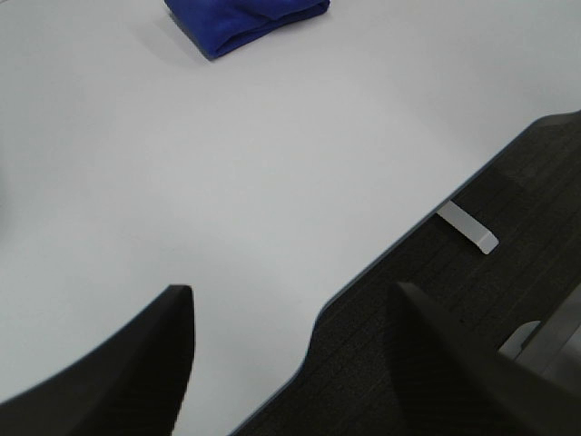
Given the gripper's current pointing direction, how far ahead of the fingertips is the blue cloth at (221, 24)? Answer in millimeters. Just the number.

438

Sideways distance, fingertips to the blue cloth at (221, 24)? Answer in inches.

2.7 to the left

